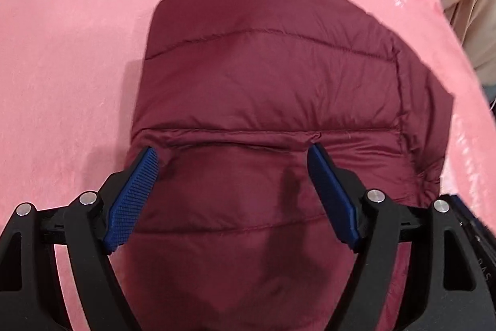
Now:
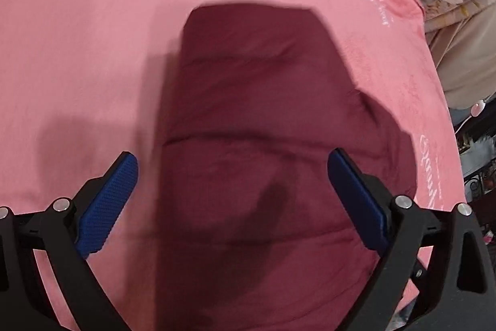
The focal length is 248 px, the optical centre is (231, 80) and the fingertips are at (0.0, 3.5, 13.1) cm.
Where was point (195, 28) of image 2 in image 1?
[157, 20]
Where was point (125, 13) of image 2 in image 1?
[110, 26]
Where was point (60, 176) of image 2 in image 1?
[47, 182]
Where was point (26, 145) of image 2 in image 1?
[19, 153]
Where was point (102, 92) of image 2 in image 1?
[88, 99]
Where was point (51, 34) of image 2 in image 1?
[44, 54]
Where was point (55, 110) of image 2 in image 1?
[45, 121]
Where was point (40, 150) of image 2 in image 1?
[31, 157]
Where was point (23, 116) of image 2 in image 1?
[18, 128]
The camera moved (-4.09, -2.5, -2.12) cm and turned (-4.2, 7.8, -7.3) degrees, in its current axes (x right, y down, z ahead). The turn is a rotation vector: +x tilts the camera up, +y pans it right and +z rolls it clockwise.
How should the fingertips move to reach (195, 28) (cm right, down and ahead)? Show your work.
Same point in image 1: (157, 20)
Lens distortion: small
With the camera's turn undone = (157, 20) rotated by (4.2, -7.8, 7.3) degrees = (127, -15)
Parallax in x = 127 − 195 = -68 px
Pixels from centre = 127 − 231 = -104 px
Depth = (focal length × move right − pixels from centre × move ahead) ÷ parallax = (248 × (-4.09) − (-104) × (-2.12)) ÷ (-68) = (-1014.32 − 220.48) ÷ (-68) = -1234.8 ÷ (-68) = 18.2 cm
Right of the camera = (x − centre x) × depth ÷ focal length = (195 − 231) × 18.2 ÷ 248 = -2.6 cm
Down from the camera = (y − centre y) × depth ÷ focal length = (28 − 80) × 18.2 ÷ 248 = -3.8 cm
From the fingertips = (right, down, depth) − fingertips = (-2.6, -3.8, 18.2) − (0.0, 3.5, 13.1) = (-2.6, -7.3, 5.1) cm
Between the fingers? no
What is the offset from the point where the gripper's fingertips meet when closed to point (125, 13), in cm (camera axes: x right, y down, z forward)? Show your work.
Same point in image 1: (110, 26)
Lens distortion: noticeable, but triangulation still works here
With the camera's turn undone = (110, 26) rotated by (4.2, -7.8, 7.3) degrees = (72, -18)
Parallax in x = 72 − 125 = -53 px
Pixels from centre = 72 − 231 = -159 px
Depth = (focal length × move right − pixels from centre × move ahead) ÷ parallax = (248 × (-4.09) − (-159) × (-2.12)) ÷ (-53) = (-1014.32 − 337.08) ÷ (-53) = -1351.4 ÷ (-53) = 25.5 cm
Right of the camera ≈ -12.0 cm
Down from the camera ≈ -7.5 cm
From the fingertips = (right, down, depth) − fingertips = (-12.0, -7.5, 25.5) − (0.0, 3.5, 13.1) = (-12.0, -11.0, 12.4) cm
Between the fingers? no
